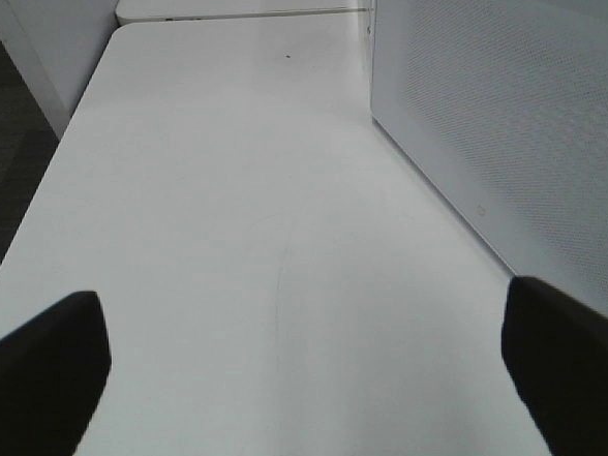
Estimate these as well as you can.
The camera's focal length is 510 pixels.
Please compare the point at 381,125 and the point at 551,404 and say which is nearer to the camera.
The nearer one is the point at 551,404.
Is the point at 549,134 set back farther from the camera than the point at 201,313? Yes or no?
No
For my depth test, please say which of the point at 262,55 and the point at 456,425 is the farther object.
The point at 262,55 sits farther back.
Find the distance between the point at 551,404 and the point at 456,425.
Best guess: 26.3 centimetres.
The point at 2,225 closer than 280 centimetres to the lens? Yes or no?
Yes
The point at 2,225 to the point at 381,125, how far?
Around 136.1 centimetres, point to point.
Estimate how far the point at 262,55 lies from the point at 549,134 in the physical scene.
Around 42.7 centimetres, point to point.
